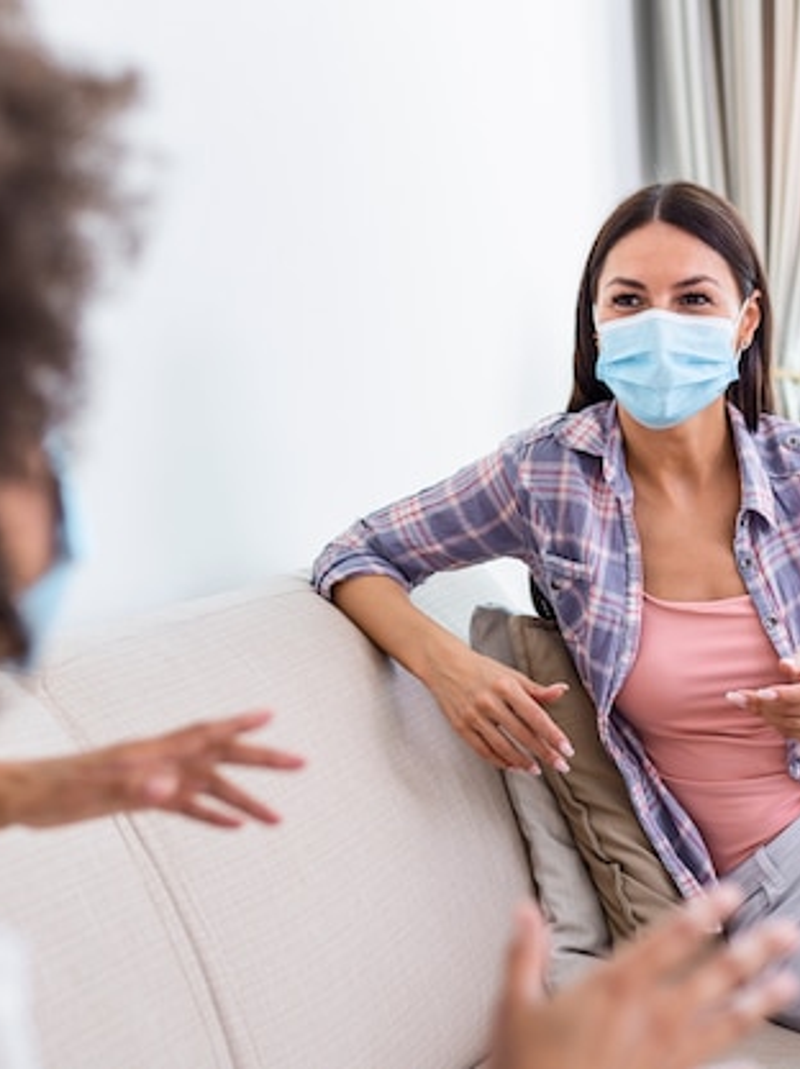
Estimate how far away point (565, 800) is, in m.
1.790
